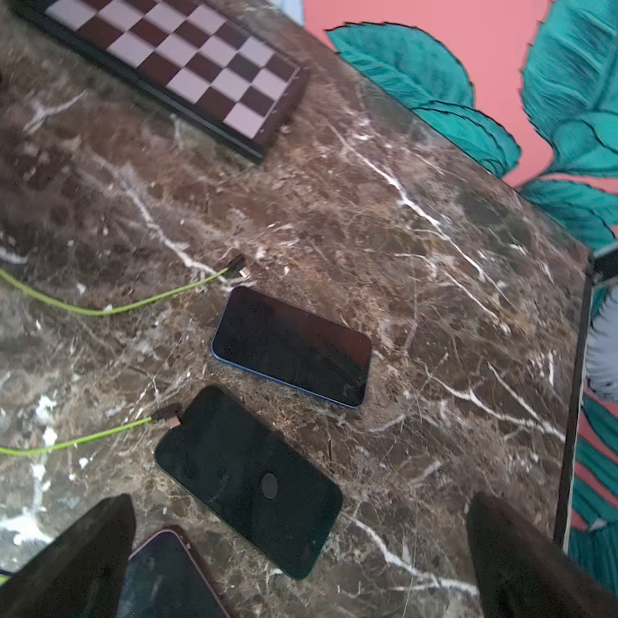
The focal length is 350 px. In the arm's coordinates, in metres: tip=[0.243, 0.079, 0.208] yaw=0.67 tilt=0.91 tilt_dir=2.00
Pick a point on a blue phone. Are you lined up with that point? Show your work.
Blue phone: pixel (275, 340)
Where the gripper would land if lowered vertically: (225, 491)
Error right in the picture ≈ 0.034 m
Error up in the picture ≈ 0.116 m
Picture right, in the arm's axes = (cos(yaw), sin(yaw)) = (cos(0.67), sin(0.67)) = (0.784, 0.621)
Picture up, in the arm's axes = (-sin(yaw), cos(yaw)) = (-0.621, 0.784)
Move = error right * picture right + error up * picture up = 0.034 * (0.784, 0.621) + 0.116 * (-0.621, 0.784) = (-0.045, 0.112) m
Target = tip + move = (0.243, 0.079) + (-0.045, 0.112) = (0.198, 0.191) m
Distance to move = sqrt((-0.045)^2 + 0.112^2) = 0.121 m
Lined up (within 0.02 m)? 0.121 >= 0.02, so no
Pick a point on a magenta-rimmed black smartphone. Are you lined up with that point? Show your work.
Magenta-rimmed black smartphone: pixel (165, 582)
Where the gripper would land if lowered vertically: (225, 491)
Error right in the picture ≈ -0.036 m
Error up in the picture ≈ -0.053 m
Picture right, in the arm's axes = (cos(yaw), sin(yaw)) = (cos(0.67), sin(0.67)) = (0.784, 0.621)
Picture up, in the arm's axes = (-sin(yaw), cos(yaw)) = (-0.621, 0.784)
Move = error right * picture right + error up * picture up = -0.036 * (0.784, 0.621) + (-0.053) * (-0.621, 0.784) = (0.005, -0.064) m
Target = tip + move = (0.243, 0.079) + (0.005, -0.064) = (0.248, 0.015) m
Distance to move = sqrt(0.005^2 + (-0.064)^2) = 0.064 m
Lined up (within 0.02 m)? 0.064 >= 0.02, so no
